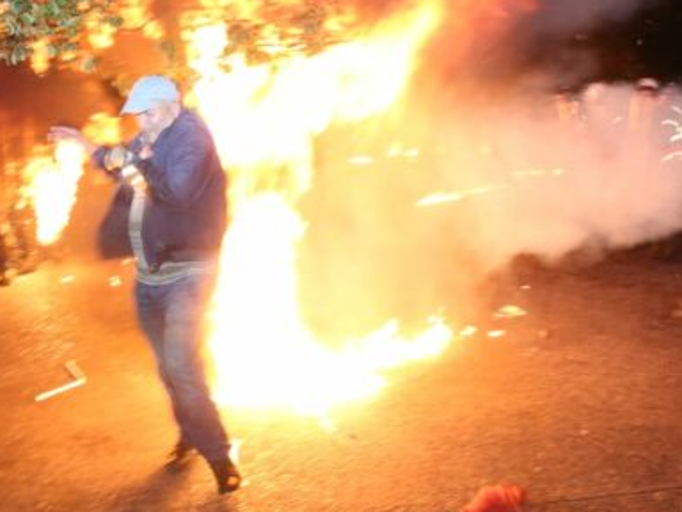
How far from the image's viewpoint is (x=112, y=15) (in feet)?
20.2

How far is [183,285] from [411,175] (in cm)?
686

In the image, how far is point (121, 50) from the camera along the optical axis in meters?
7.16

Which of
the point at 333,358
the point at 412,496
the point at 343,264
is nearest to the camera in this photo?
the point at 412,496

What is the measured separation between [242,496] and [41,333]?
321 cm

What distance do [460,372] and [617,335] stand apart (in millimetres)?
1369

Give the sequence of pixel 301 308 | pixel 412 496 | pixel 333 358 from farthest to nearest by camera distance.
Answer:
pixel 301 308
pixel 333 358
pixel 412 496

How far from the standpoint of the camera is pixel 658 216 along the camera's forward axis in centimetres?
1036

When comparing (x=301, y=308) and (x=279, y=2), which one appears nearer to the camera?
(x=279, y=2)

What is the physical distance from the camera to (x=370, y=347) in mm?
6675

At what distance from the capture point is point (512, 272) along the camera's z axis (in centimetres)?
873

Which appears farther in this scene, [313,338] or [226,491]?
[313,338]

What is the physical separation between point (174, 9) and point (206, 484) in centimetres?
345

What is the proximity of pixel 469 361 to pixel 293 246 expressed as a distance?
9.64ft

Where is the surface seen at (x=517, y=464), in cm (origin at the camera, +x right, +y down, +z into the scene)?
(85, 100, 473)

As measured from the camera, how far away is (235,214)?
7878mm

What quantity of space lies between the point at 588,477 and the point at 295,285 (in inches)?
163

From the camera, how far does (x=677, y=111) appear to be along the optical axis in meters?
10.1

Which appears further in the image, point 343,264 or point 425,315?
point 343,264

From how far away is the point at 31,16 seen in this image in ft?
18.5

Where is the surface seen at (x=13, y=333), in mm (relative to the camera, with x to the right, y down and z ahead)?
(-2399, 564, 7172)

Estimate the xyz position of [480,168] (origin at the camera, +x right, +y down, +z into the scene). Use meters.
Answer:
(1.62, -1.02, 11.35)

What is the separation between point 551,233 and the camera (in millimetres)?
10286
